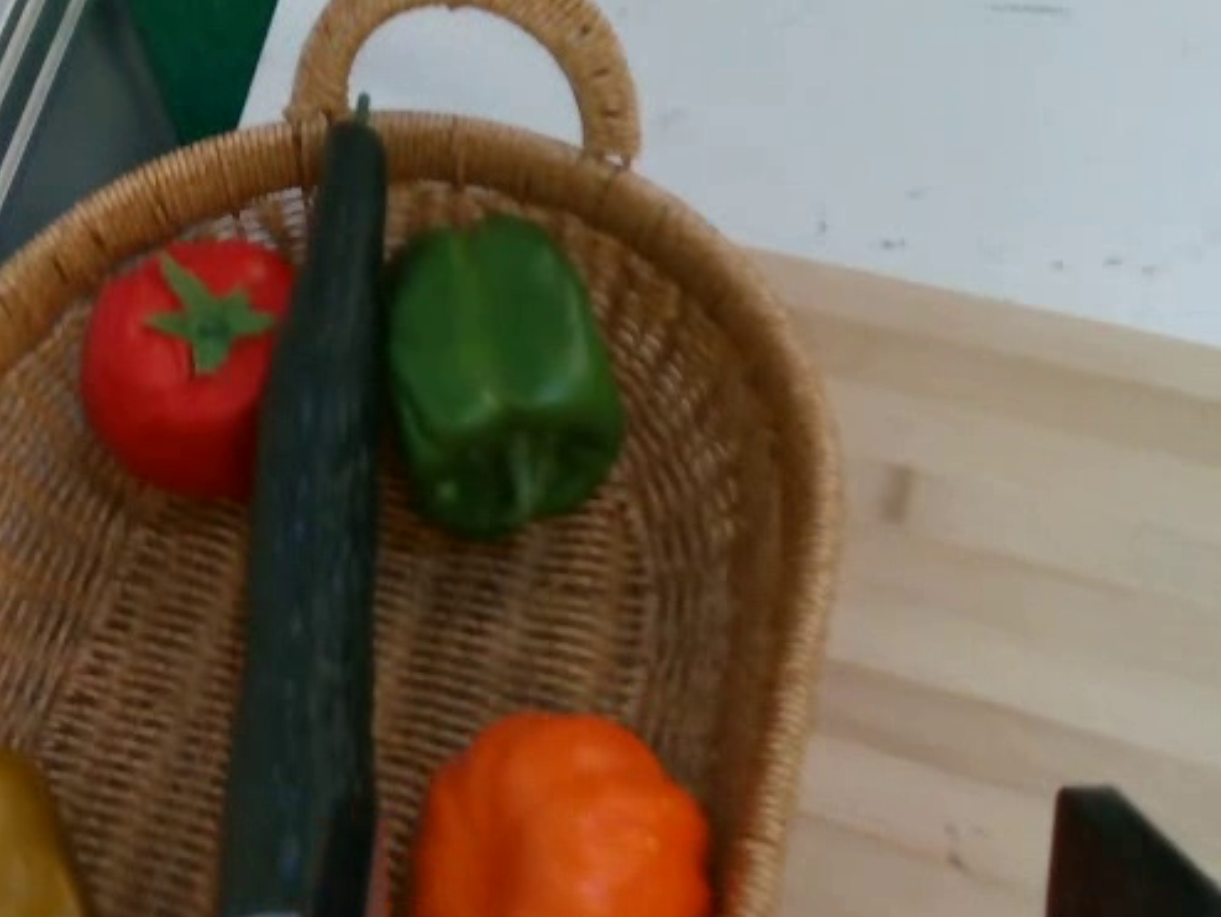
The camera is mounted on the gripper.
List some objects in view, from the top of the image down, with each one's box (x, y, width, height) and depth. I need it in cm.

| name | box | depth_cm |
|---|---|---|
| green bell pepper | [388, 215, 237, 324] | 41.0 |
| red tomato | [82, 242, 212, 257] | 42.7 |

